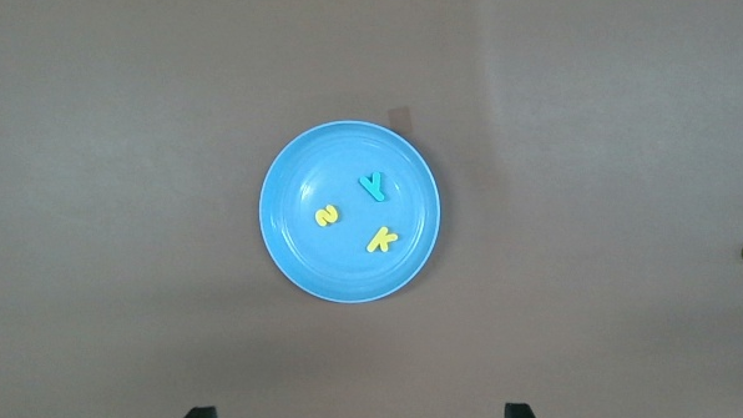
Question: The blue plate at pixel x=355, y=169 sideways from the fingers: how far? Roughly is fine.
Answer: Left by 0.03m.

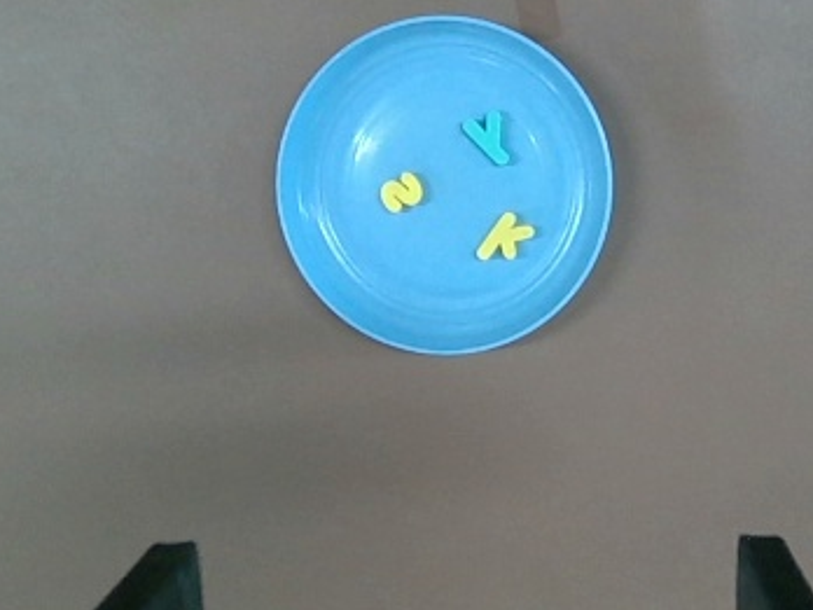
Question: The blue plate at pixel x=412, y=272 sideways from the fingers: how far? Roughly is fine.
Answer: Left by 0.06m.

